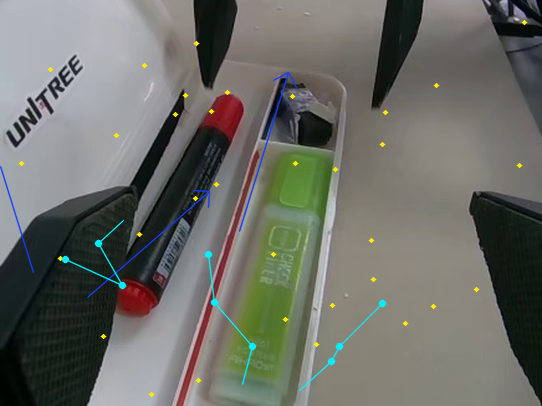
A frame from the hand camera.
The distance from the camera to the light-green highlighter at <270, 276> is 19.3 centimeters.
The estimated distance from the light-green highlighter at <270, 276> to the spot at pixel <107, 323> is 11.1 centimeters.
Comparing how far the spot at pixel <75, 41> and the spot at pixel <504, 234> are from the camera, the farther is the spot at pixel <75, 41>.
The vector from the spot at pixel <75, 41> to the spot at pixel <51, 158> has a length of 5.1 centimeters.
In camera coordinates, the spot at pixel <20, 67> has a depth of 17.1 centimeters.
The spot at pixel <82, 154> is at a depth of 19.8 centimeters.
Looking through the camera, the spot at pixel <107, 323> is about 8.6 centimeters away.
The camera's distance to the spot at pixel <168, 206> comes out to 20.3 centimeters.
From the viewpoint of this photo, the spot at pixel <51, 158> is 18.3 centimeters away.
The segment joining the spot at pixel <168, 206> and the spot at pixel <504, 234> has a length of 14.1 centimeters.
